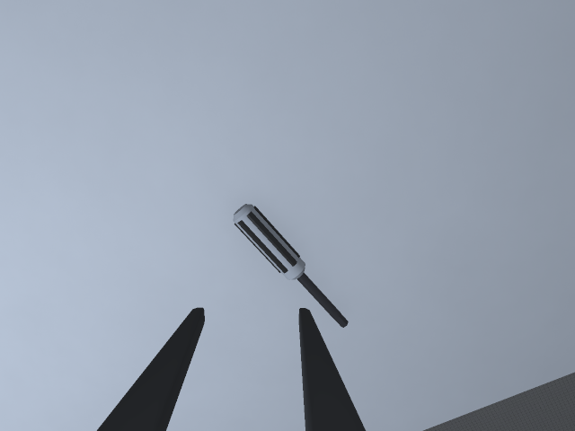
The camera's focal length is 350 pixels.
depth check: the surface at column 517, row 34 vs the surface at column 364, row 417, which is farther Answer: That would be the surface at column 364, row 417.
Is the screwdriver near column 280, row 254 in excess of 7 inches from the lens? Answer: yes
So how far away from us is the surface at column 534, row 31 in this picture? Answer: The camera is 7.9 inches from the surface at column 534, row 31.
